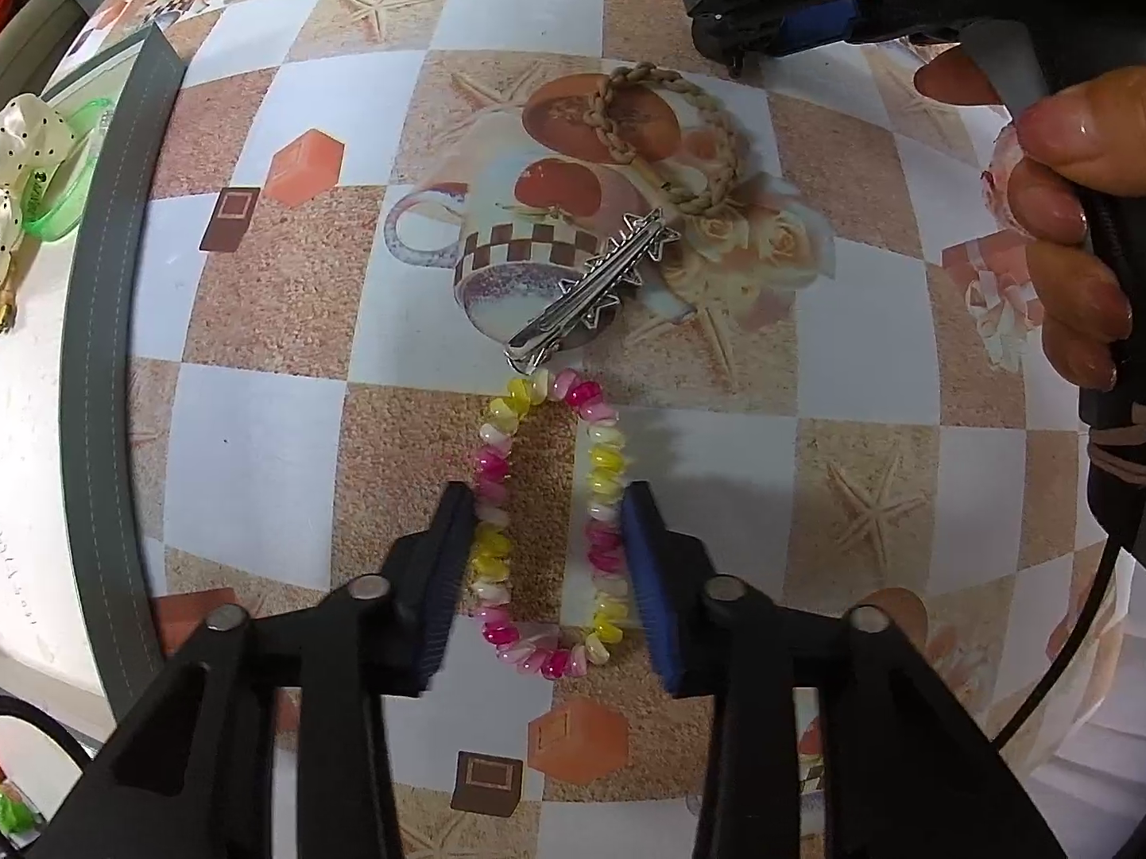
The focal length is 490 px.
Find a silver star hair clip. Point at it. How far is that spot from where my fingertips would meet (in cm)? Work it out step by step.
Where the fingertips would meet: at (547, 496), depth: about 13.1 cm
Silver star hair clip: at (580, 304), depth: about 13.2 cm
Ahead = object depth - fingertip depth = 13.2 - 13.1 = 0.1 cm
Right of the fingertips: about 0.9 cm
Down from the fingertips: about -5.2 cm
Total distance = sqrt(ahead^2 + right^2 + down^2) = sqrt(0.1^2 + 0.9^2 + (-5.2)^2) = 5.3 cm
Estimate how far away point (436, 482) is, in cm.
12.8
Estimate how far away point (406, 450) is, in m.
0.129
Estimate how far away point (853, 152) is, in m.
0.155
